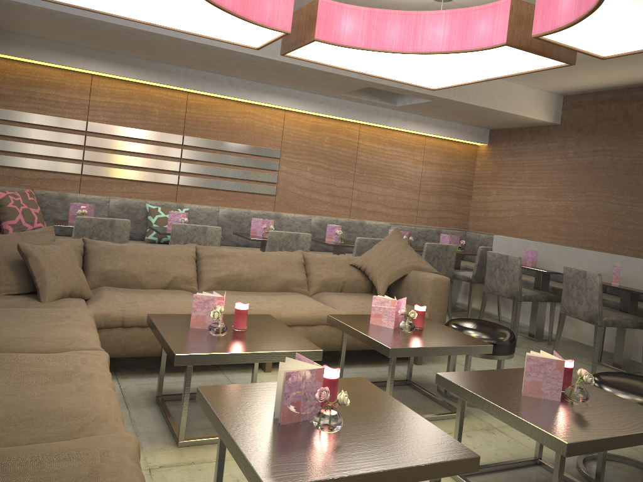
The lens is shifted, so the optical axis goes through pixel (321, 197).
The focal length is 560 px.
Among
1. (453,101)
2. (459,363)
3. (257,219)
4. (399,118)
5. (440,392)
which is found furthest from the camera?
(399,118)

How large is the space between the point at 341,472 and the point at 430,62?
90.9 inches

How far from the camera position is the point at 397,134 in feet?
22.3

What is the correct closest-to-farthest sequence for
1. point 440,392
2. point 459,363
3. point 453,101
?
point 440,392 → point 459,363 → point 453,101

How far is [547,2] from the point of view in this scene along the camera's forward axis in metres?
2.39

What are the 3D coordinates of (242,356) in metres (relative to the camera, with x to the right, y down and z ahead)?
(-0.33, 0.66, 2.31)

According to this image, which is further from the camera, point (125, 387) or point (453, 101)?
point (453, 101)

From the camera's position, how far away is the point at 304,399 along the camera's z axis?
169cm

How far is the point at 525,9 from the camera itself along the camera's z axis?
263 cm

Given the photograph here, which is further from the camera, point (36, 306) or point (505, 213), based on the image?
point (505, 213)

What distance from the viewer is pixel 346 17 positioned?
294 centimetres

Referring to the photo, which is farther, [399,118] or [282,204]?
[399,118]

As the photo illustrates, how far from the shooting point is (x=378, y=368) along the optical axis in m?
3.66

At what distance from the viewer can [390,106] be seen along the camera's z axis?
6.30 m

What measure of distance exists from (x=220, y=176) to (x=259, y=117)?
0.77 meters

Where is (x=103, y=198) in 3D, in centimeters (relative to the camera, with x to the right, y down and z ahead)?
(-203, 1, 517)

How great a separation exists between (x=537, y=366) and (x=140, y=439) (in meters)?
1.64

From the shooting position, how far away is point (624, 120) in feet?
18.1

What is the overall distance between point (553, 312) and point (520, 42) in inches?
122

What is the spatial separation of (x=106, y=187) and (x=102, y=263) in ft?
7.23

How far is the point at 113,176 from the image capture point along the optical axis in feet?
17.5

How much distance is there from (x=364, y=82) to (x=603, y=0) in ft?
10.8

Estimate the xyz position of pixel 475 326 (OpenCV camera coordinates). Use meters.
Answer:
(0.90, 0.75, 3.24)
